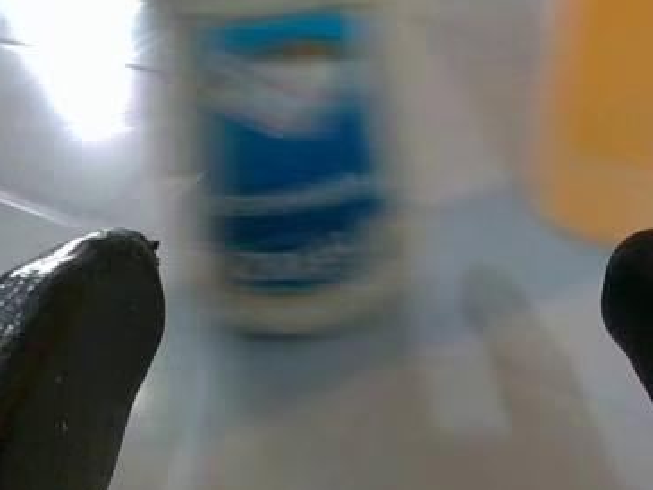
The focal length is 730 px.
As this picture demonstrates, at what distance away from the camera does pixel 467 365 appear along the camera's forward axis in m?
0.18

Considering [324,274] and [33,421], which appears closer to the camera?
[33,421]

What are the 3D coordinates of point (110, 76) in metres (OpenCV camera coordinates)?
(-0.109, -0.085, 0.366)

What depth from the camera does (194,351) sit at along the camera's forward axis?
185 millimetres

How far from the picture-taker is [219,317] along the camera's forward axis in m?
0.19

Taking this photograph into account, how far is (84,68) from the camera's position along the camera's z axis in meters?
0.37

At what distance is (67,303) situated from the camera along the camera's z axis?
7.4cm

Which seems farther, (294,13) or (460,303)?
(460,303)

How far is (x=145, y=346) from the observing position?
0.322ft

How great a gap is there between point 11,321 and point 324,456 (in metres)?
0.10

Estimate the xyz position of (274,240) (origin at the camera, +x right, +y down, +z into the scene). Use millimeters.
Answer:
(-13, -1, 183)

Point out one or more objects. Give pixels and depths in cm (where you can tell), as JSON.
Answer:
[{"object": "taller yellow bottle", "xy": [644, 13]}, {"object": "blue label", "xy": [288, 138], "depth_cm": 16.6}]

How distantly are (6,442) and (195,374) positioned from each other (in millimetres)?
119

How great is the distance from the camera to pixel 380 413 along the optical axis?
0.559ft

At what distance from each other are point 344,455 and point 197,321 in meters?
0.06

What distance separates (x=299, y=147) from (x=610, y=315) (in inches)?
3.47

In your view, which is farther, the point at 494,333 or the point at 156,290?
the point at 494,333

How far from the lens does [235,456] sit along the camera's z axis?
16.2 cm
